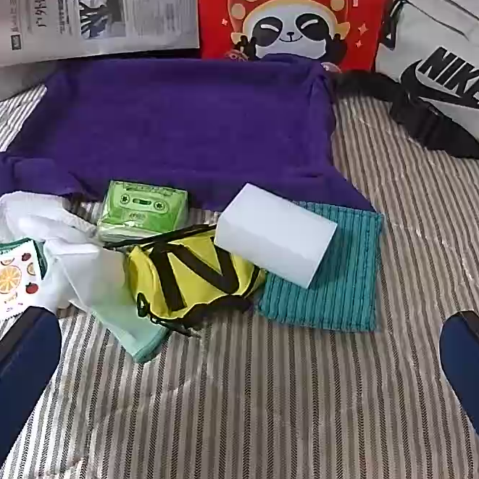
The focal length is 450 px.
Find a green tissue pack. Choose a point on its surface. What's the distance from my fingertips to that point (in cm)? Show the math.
Where the fingertips would meet: at (254, 306), depth ≈ 12.9 cm
Green tissue pack: at (140, 207), depth ≈ 38.0 cm
Forward = object depth - fingertip depth = 38.0 - 12.9 = 25.1 cm
Right of the fingertips ≈ -9.7 cm
Down from the fingertips ≈ -1.5 cm
Straight-line distance = √(forward² + right² + down²) = √(25.1² + (-9.7)² + (-1.5)²) = 27.0 cm
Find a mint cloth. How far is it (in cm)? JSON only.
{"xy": [134, 329], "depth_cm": 31.5}
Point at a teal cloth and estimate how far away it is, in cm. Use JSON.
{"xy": [330, 278], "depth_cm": 34.1}
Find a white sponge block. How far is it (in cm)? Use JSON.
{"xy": [275, 235], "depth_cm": 32.2}
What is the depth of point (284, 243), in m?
0.319
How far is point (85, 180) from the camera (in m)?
0.404
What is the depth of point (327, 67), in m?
0.557
